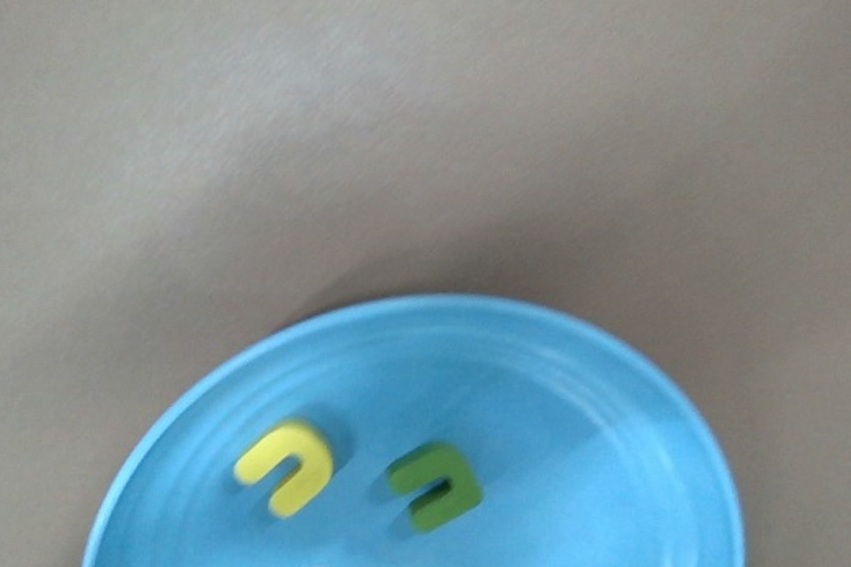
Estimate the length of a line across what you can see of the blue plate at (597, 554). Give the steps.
True size ≈ 18.0 cm
Edges: (120, 472), (740, 524)
Size in the image = sqrt((740 - 120)^2 + (524 - 472)^2) = 622 px
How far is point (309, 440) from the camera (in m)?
0.18
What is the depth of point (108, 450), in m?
0.18
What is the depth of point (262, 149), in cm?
17.0
